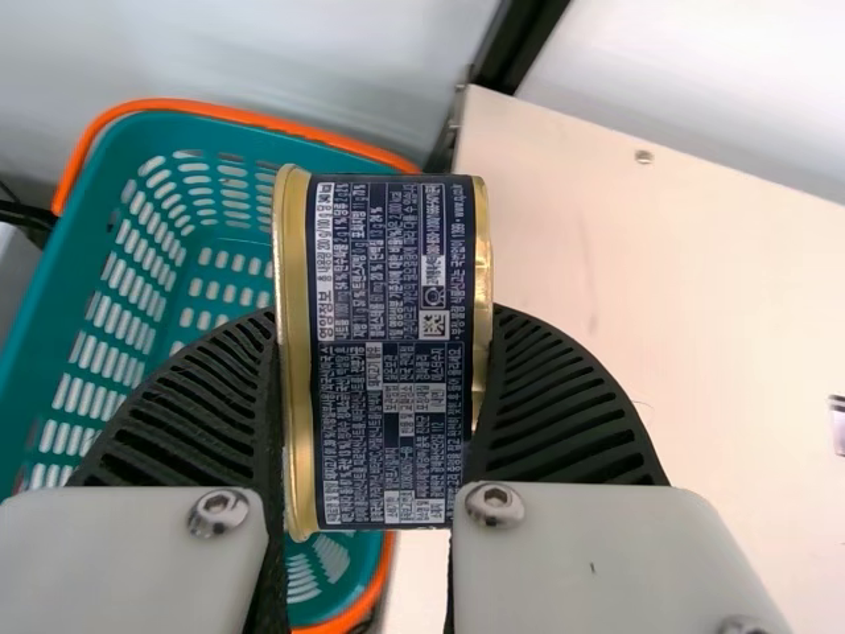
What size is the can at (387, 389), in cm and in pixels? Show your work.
Physical span ≈ 8.2 cm
Endpoints: (378, 177), (394, 528)
Span in the image = √((394 - 378)² + (528 - 177)²) = 351 px
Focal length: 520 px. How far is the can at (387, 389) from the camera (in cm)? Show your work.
Distance = focal length × physical span / span in the image = 520 × 8.2 / 351 = 12.1 cm
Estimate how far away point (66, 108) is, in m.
0.650
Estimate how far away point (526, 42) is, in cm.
40.3
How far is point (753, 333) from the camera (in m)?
0.447
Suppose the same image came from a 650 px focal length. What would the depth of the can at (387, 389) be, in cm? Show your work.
Distance = focal length × physical span / span in the image = 650 × 8.2 / 351 = 15.2 cm
